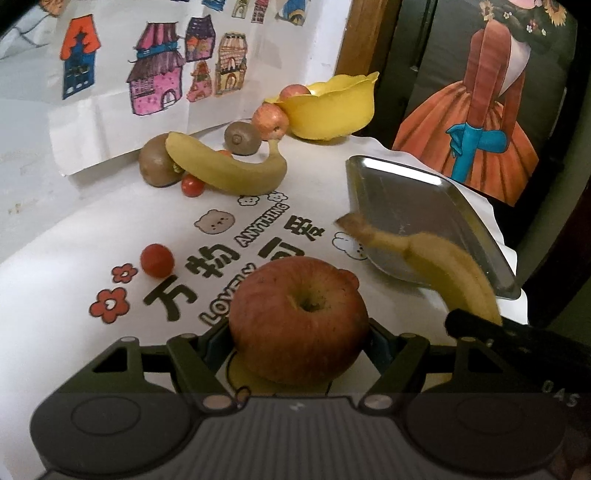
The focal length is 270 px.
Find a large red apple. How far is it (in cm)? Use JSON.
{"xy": [299, 318], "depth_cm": 11.3}
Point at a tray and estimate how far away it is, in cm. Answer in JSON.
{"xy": [425, 207], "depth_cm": 36.7}
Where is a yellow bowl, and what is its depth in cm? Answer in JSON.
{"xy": [329, 111], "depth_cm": 40.1}
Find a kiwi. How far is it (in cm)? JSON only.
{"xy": [242, 139], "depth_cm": 35.5}
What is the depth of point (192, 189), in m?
0.265
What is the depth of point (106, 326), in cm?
14.2
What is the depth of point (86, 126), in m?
0.182
